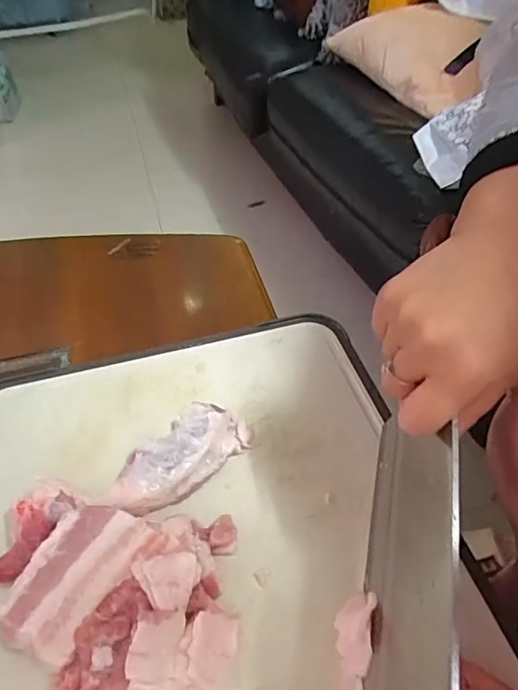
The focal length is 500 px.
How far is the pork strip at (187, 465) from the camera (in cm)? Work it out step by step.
Edge pixels: (117, 506), (232, 415)
True span ≈ 9.9 cm
Span in the image = √((232 - 117)² + (506 - 415)²) = 147 px
Distance = focal length · true span / span in the image = 500 · 9.9 / 147 = 33.7 cm
